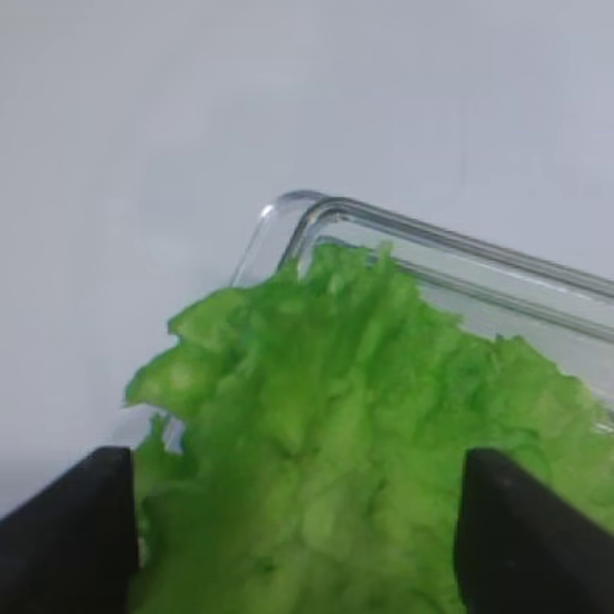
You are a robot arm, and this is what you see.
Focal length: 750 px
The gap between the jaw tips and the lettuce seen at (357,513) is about 4.9 centimetres.
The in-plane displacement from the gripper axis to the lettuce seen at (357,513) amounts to 1.4 centimetres to the right and 2.8 centimetres down.
